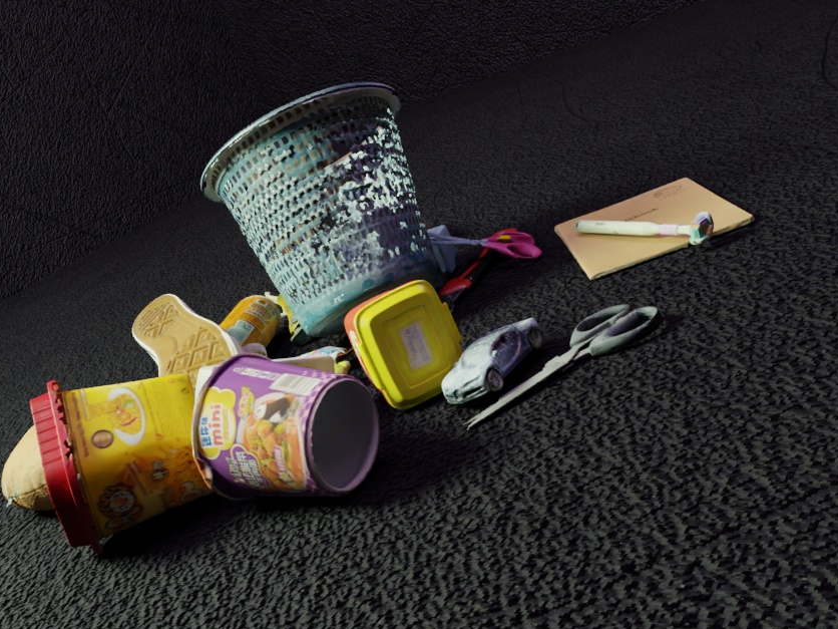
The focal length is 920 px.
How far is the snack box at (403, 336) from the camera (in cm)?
75.9
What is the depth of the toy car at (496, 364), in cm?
71.4
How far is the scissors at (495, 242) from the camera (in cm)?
98.5
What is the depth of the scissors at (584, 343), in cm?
69.4
